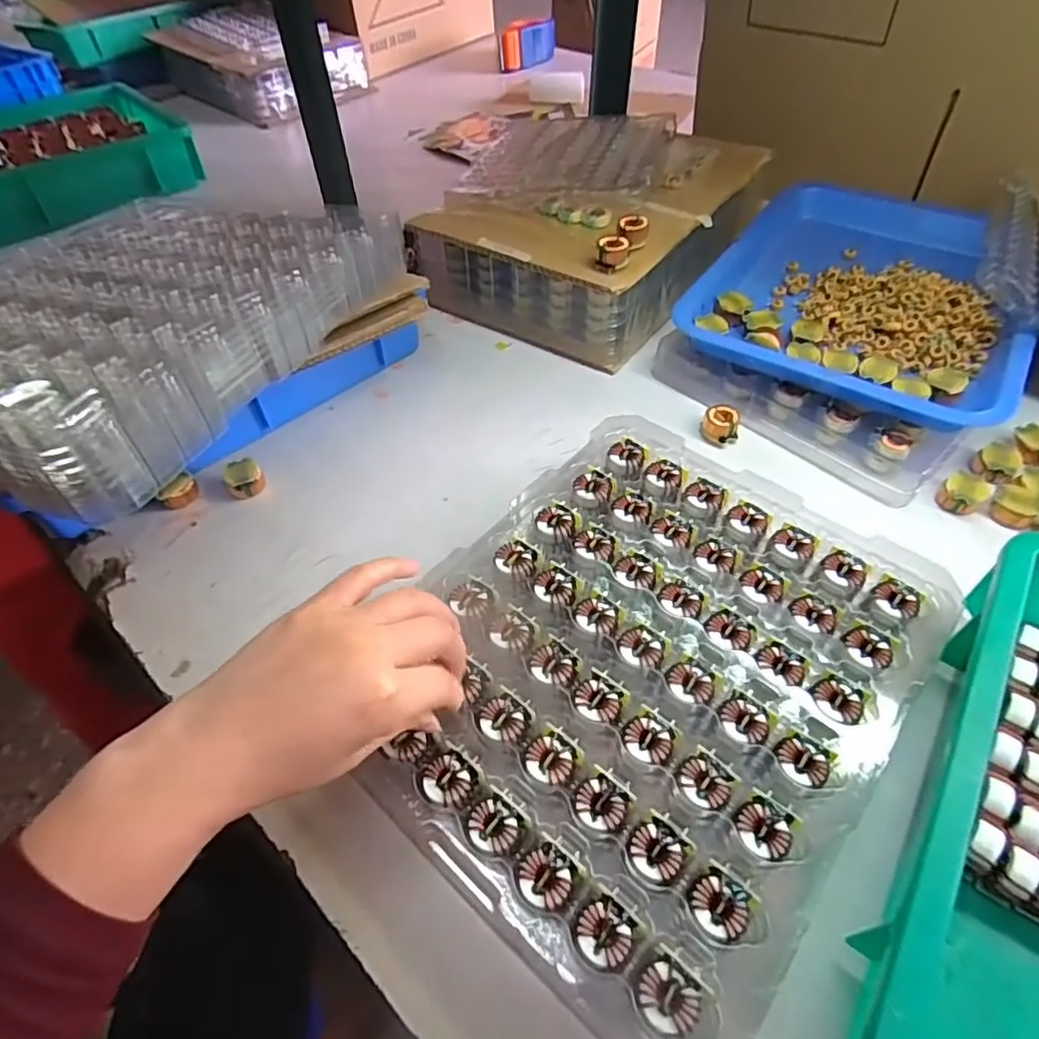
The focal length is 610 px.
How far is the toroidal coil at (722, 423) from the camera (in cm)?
50.1
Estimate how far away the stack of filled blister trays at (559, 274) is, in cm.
65.3
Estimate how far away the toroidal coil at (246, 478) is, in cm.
48.4
